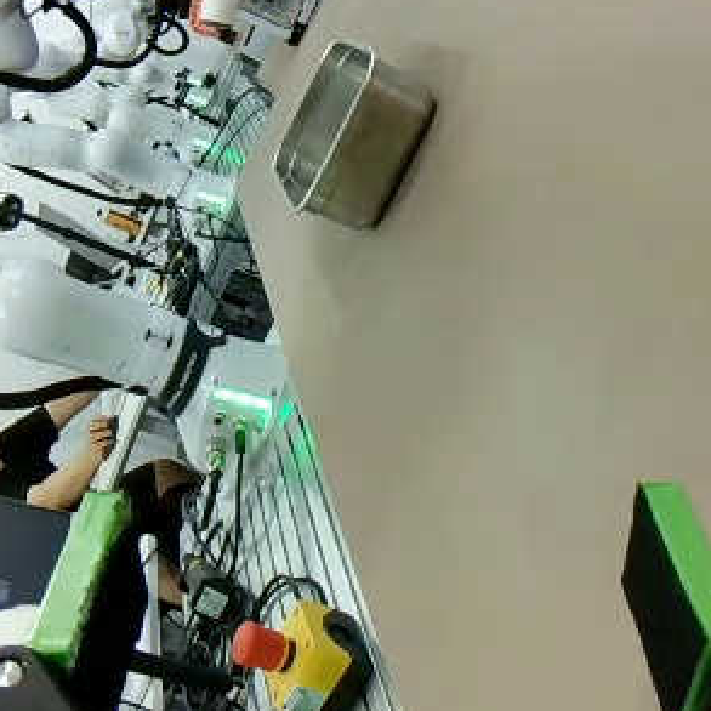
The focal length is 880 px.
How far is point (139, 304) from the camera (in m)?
1.080
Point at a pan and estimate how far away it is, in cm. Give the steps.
Pixel: (353, 132)
Opposite edges: (315, 214), (389, 67)
Size in the image = √((389 - 315)² + (214 - 67)²) = 165 px
Physical size ≈ 11.2 cm
Distance = focal length · physical size / size in the image = 880 · 11.2 / 165 = 59.7 cm
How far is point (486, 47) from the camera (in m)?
0.564
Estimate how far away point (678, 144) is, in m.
0.339
